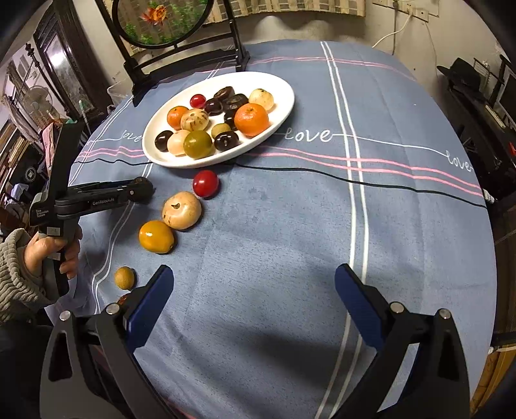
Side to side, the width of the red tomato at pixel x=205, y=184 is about 31mm.
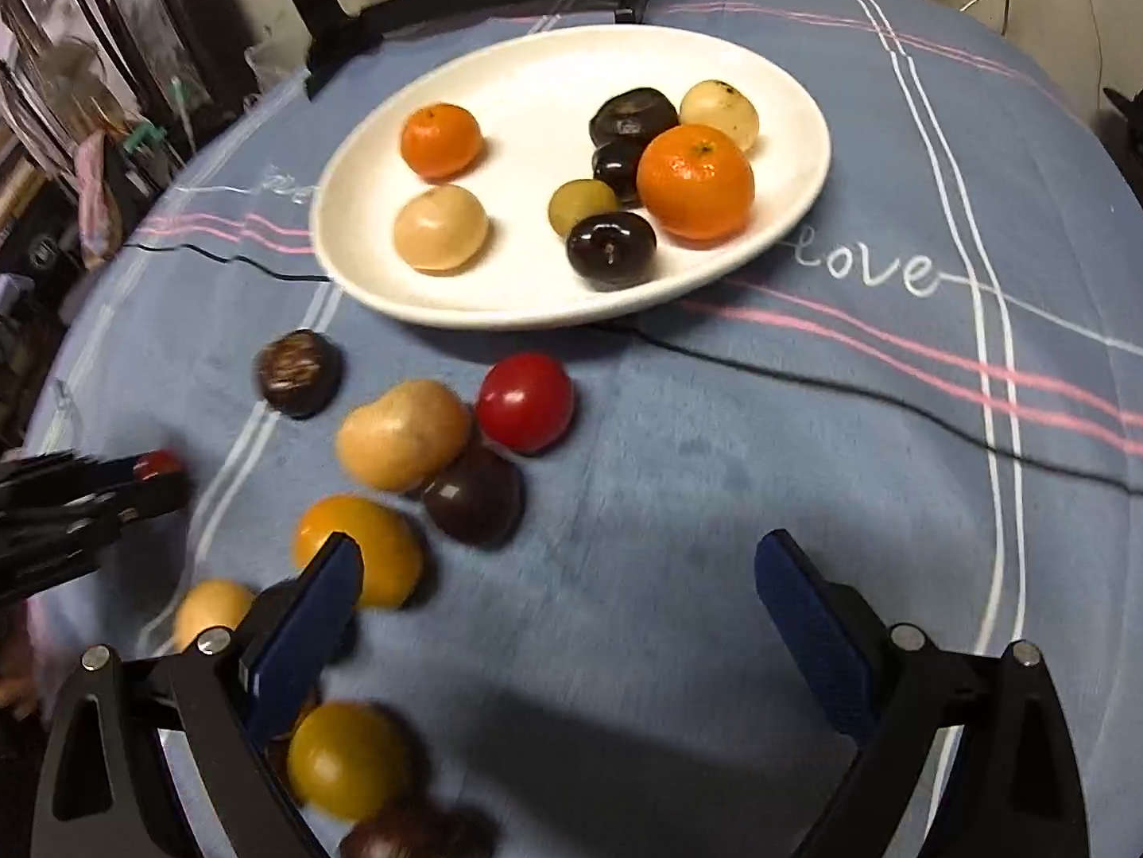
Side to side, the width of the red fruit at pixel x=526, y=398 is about 31mm.
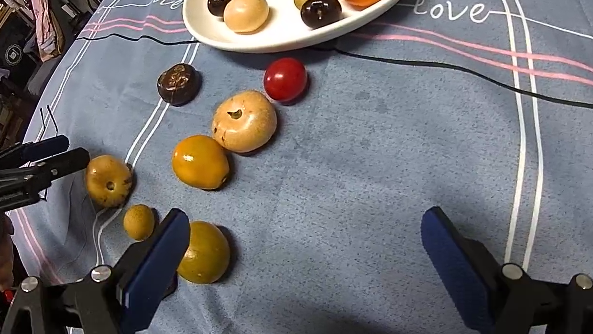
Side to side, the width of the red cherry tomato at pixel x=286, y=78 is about 32mm.
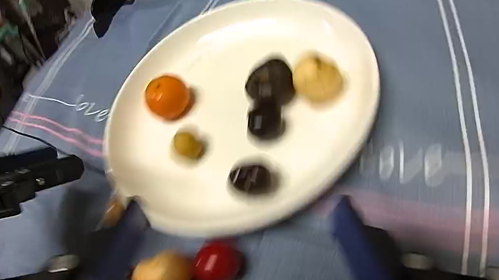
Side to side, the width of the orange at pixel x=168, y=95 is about 45mm.
